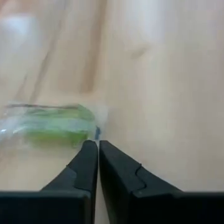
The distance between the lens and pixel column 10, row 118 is 0.132 meters.
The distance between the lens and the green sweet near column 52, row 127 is 0.124 meters.
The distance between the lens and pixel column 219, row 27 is 0.170 meters.
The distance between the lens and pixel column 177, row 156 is 0.112 meters.
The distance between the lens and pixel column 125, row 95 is 0.138 meters.
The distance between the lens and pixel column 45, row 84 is 0.150 meters.
